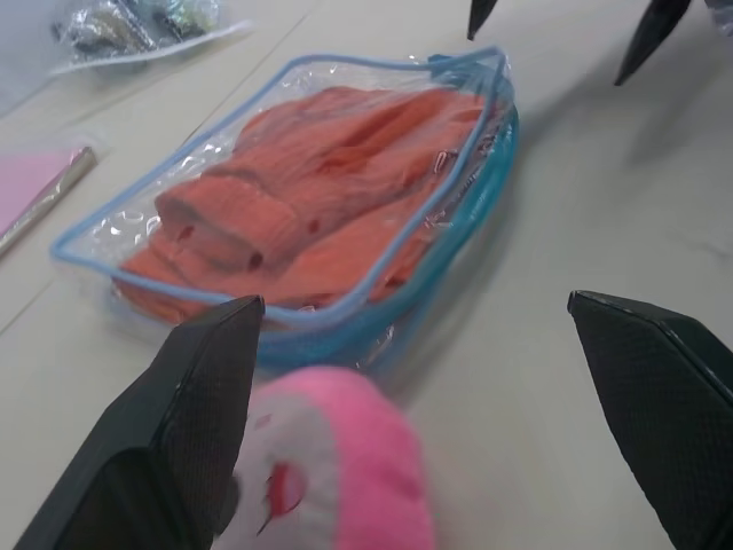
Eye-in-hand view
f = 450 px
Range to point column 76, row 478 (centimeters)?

I'd estimate 5.4 cm.

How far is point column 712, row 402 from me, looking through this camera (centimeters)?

6.1 cm.

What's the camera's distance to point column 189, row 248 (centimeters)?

About 22.5 cm.

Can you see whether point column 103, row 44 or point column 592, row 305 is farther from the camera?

The more distant is point column 103, row 44.

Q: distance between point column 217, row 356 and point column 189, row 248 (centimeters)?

approx 16.7 cm

